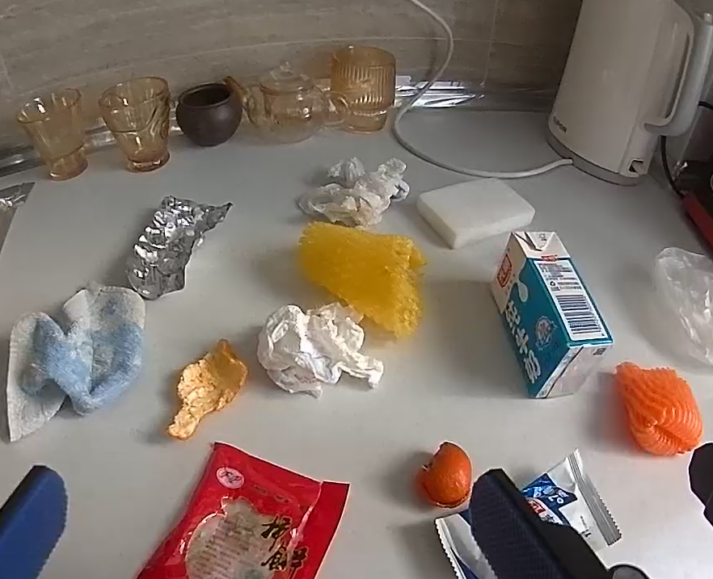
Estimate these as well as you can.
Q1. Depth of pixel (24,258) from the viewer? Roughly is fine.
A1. The camera is 0.40 metres from pixel (24,258).

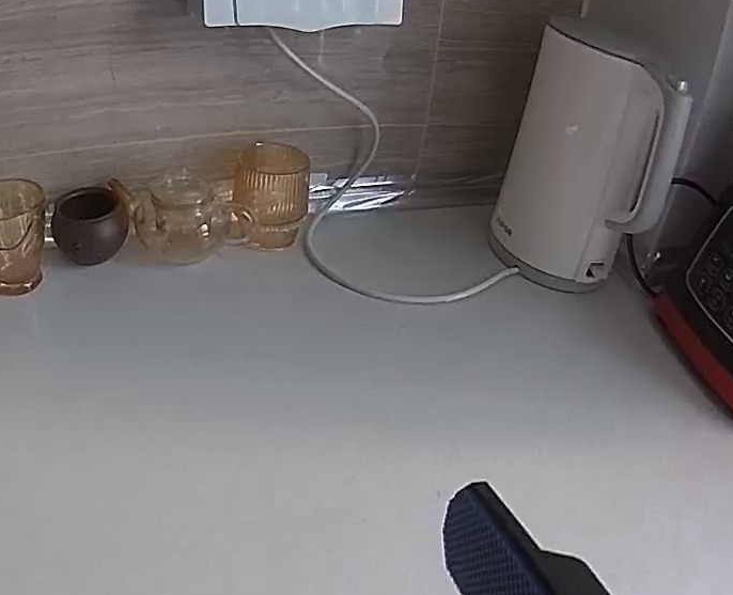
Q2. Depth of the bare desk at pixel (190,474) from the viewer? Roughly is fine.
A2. The camera is 0.43 metres from the bare desk at pixel (190,474).

